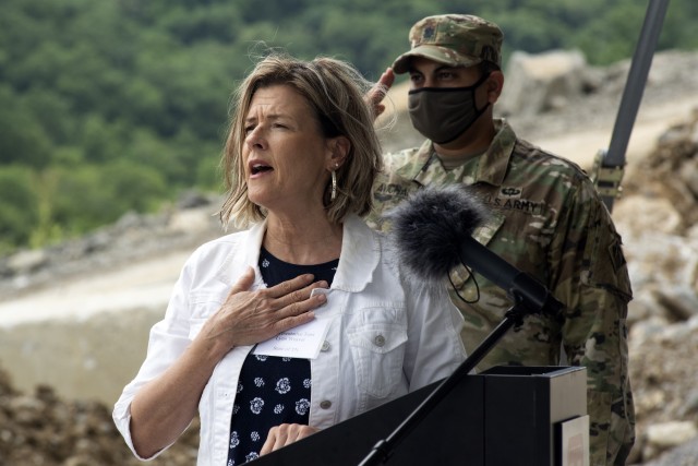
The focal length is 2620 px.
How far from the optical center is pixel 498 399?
4.69 m

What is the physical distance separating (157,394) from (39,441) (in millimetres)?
12902

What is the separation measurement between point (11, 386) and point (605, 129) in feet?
48.0

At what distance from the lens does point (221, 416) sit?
18.3 ft

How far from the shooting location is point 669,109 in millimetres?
33543

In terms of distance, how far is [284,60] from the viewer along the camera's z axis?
5987mm

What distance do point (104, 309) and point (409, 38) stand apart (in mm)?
10953

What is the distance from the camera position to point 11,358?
19.5 metres

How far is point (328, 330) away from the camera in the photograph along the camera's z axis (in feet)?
18.4

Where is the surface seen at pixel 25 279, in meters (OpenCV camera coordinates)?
(-3.81, 0.55, 30.86)

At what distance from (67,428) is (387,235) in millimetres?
12861

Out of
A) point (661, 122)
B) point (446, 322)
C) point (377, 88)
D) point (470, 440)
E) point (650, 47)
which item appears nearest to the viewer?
point (470, 440)

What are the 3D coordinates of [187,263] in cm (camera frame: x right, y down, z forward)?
(-37, 7, 597)

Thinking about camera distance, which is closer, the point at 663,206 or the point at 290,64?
the point at 290,64

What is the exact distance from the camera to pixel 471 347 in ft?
25.9

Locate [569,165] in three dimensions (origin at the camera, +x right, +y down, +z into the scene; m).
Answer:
(0.67, -0.21, 8.01)

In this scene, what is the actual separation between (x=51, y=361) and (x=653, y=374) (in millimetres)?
4715

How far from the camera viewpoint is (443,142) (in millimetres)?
8432

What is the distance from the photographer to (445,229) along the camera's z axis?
4.93 meters

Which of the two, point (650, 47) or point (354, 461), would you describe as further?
point (650, 47)

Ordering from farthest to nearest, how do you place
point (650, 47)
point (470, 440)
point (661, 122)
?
point (661, 122) → point (650, 47) → point (470, 440)

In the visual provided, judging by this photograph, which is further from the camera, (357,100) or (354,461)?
(357,100)

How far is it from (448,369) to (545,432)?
3.58 ft
